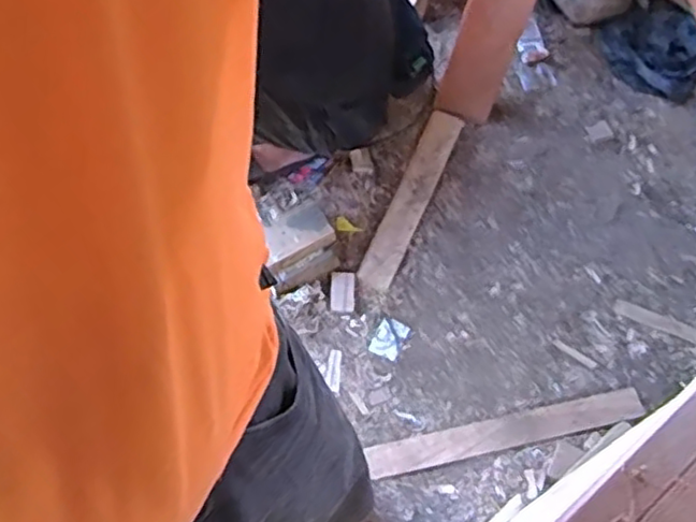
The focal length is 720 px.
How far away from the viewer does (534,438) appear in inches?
51.06

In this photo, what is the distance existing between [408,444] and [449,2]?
3.426 feet

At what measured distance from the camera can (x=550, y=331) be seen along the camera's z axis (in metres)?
1.408

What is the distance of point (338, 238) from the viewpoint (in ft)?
4.636

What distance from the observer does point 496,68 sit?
4.926ft

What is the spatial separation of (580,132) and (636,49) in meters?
0.256

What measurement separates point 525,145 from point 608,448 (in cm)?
67.7

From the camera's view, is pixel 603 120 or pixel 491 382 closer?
pixel 491 382

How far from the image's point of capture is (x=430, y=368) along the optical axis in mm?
1349

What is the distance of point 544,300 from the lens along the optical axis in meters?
1.436

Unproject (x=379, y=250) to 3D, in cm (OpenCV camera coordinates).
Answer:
(6.3, -2.0, 142.9)

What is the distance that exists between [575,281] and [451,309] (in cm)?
27.3

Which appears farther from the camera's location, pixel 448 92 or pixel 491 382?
pixel 448 92

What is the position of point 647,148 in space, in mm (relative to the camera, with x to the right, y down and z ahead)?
(673, -252, 1640)

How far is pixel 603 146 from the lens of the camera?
5.371 feet

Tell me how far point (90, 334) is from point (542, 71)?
63.60 inches

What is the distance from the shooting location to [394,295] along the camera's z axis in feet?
4.599

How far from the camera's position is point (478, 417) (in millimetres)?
1306

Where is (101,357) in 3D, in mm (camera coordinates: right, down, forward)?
(-75, 29, 217)

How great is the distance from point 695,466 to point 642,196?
1411 millimetres

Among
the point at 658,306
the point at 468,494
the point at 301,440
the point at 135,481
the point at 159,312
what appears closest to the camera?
the point at 159,312

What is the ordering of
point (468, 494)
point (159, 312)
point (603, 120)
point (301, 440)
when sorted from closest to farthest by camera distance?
point (159, 312) → point (301, 440) → point (468, 494) → point (603, 120)

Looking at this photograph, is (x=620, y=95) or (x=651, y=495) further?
(x=620, y=95)
